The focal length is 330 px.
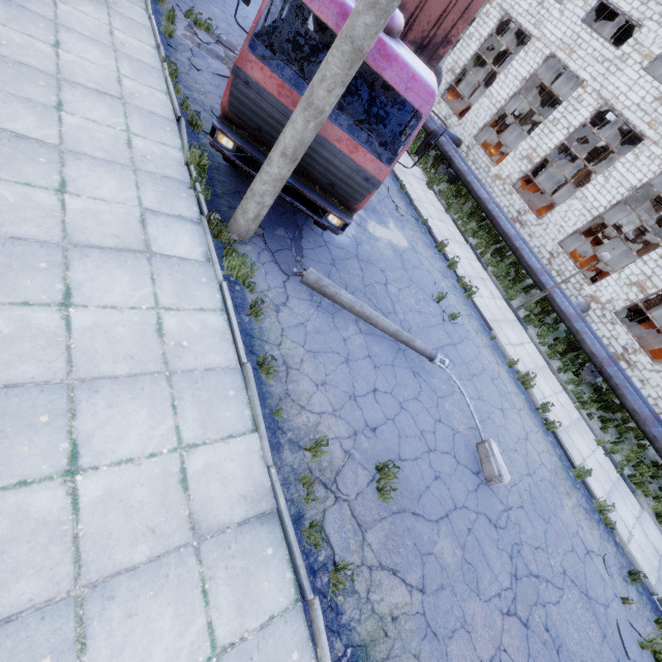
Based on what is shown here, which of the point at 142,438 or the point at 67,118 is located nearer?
the point at 142,438

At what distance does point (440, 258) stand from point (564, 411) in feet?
21.6

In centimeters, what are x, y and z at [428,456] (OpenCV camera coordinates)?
(184, 237, 624)

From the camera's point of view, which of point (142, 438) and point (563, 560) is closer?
point (142, 438)

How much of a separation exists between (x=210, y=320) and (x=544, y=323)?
45.5ft

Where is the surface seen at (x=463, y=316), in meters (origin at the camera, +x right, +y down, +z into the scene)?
(4.20, -0.47, 10.47)

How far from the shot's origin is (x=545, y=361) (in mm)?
12445

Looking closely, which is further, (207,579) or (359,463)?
(359,463)

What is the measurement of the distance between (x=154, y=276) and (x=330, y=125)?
12.0ft

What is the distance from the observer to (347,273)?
795cm

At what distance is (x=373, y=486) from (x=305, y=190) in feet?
17.1

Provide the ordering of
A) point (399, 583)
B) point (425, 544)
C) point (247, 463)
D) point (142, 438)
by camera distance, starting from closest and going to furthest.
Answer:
point (142, 438) → point (247, 463) → point (399, 583) → point (425, 544)

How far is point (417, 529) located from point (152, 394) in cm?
442

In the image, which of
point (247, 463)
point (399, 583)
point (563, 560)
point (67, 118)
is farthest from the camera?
point (563, 560)

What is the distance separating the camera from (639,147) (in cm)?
1526

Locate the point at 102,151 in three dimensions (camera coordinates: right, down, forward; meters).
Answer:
(-3.90, -3.07, 5.66)

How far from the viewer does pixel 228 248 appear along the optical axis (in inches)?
226

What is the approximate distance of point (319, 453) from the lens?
4.68m

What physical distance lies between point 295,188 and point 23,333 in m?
4.50

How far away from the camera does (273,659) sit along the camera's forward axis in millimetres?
3396

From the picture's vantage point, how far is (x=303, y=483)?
4.52 meters

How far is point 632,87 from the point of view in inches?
607

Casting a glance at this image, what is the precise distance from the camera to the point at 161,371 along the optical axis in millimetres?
4277
